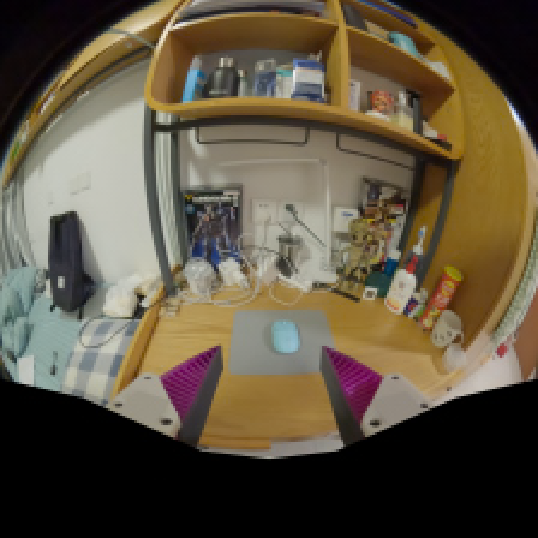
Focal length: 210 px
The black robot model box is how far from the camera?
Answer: 643mm
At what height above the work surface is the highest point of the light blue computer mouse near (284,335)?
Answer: 35mm
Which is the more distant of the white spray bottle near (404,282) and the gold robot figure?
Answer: The gold robot figure
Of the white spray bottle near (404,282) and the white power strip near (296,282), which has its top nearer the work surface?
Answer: The white power strip
